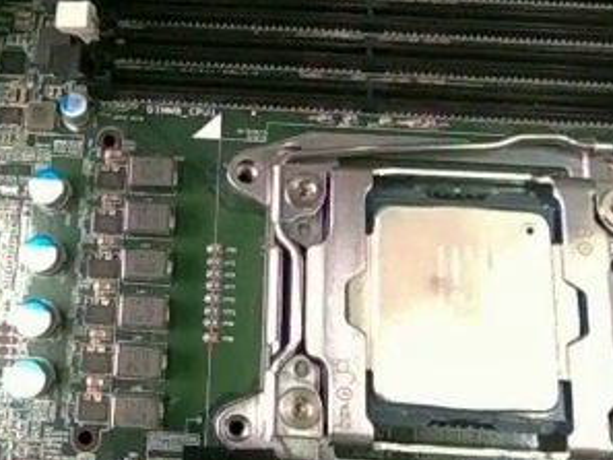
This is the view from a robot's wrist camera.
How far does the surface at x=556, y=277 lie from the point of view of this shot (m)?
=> 0.188 m
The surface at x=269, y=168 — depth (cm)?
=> 18.8 cm
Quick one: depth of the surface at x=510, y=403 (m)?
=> 0.182 m
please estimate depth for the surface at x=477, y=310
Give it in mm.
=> 183 mm
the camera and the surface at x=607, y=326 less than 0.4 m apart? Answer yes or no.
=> Yes
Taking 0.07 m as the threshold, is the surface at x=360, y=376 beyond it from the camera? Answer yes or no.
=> Yes
